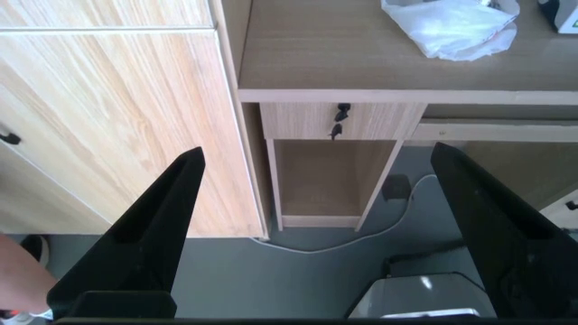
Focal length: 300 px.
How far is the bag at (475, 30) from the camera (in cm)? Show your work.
Actual size ~ 18.8 cm
Endpoints: (403, 30), (517, 30)
Size in the image = 517 - 403 = 114 px
Depth = focal length * actual size / size in the image = 300 * 18.8 / 114 = 49.5 cm
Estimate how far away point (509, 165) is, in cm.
100.9
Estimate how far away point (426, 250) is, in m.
1.070
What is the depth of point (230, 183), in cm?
71.3
